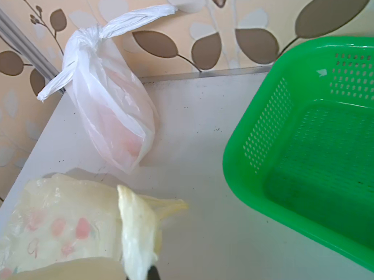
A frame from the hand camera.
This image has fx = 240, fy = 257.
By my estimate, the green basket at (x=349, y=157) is 15.8 inches from the camera.
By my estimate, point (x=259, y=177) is 16.3 inches from the camera.
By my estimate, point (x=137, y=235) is 3.2 inches from the camera.
